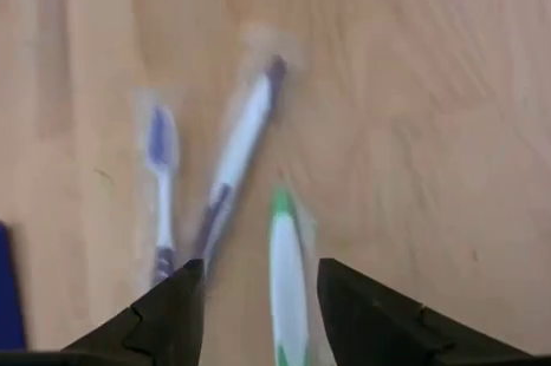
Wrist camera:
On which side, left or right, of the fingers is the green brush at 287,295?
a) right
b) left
a
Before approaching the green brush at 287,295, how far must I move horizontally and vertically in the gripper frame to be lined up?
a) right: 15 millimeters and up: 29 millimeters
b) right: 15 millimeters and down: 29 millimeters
b
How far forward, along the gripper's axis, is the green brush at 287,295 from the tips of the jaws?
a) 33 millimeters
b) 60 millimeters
a
